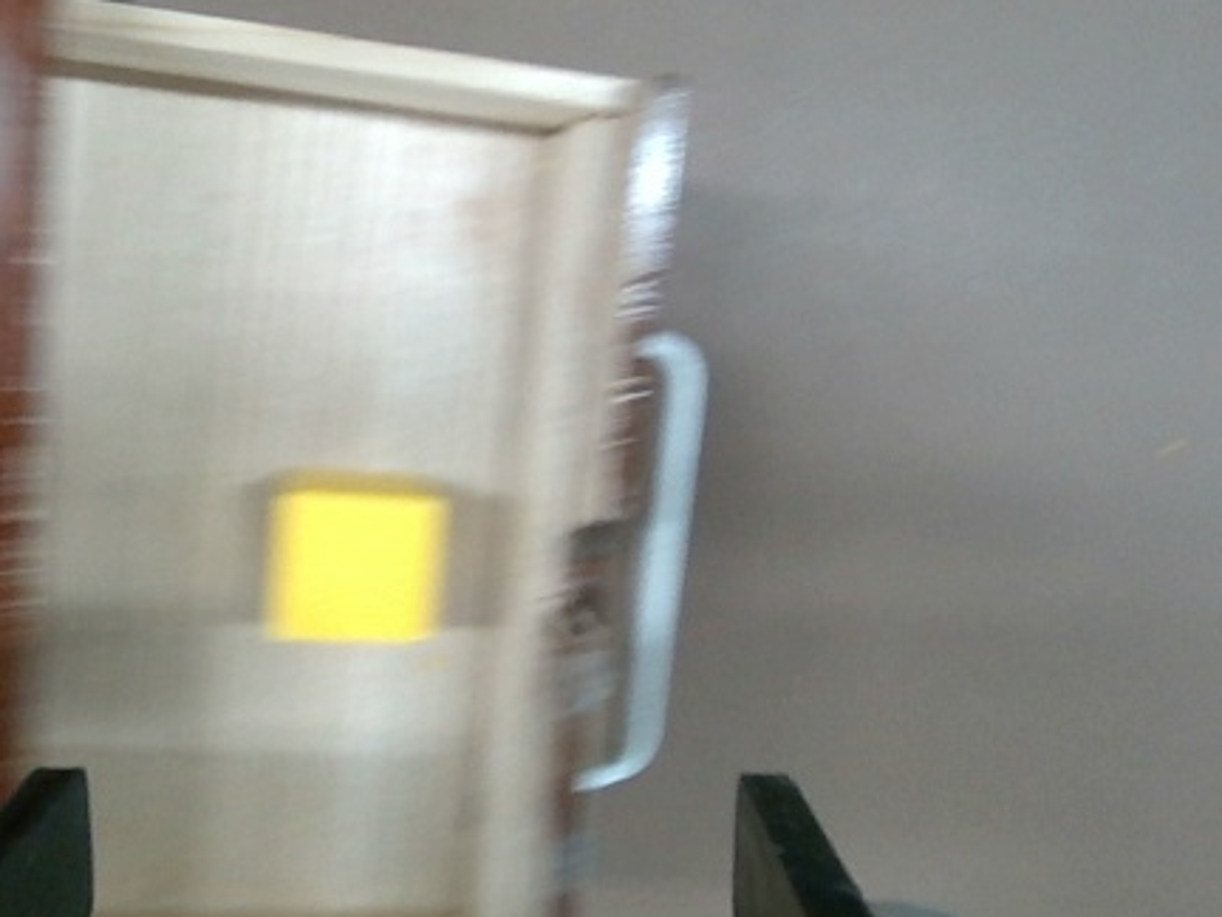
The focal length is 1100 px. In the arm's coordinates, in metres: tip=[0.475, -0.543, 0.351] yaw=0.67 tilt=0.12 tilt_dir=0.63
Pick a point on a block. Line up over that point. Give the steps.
Block: at (355, 561)
Going straight down, the gripper lands at: (377, 553)
Offset right in the picture ≈ -0.007 m
Offset up in the picture ≈ -0.002 m
Picture right, in the arm's axes = (cos(yaw), sin(yaw)) = (cos(0.67), sin(0.67)) = (0.784, 0.621)
Picture up, in the arm's axes = (-sin(yaw), cos(yaw)) = (-0.621, 0.784)
Move = offset right · picture right + offset up · picture up = -0.007 · (0.784, 0.621) + (-0.002) · (-0.621, 0.784) = (-0.004, -0.006) m
Target = tip + move = (0.475, -0.543) + (-0.004, -0.006) = (0.471, -0.549) m
Distance to move = √((-0.004)² + (-0.006)²) = 0.007 m
Lined up before moving (within 0.02 m)? 0.007 < 0.02, so yes
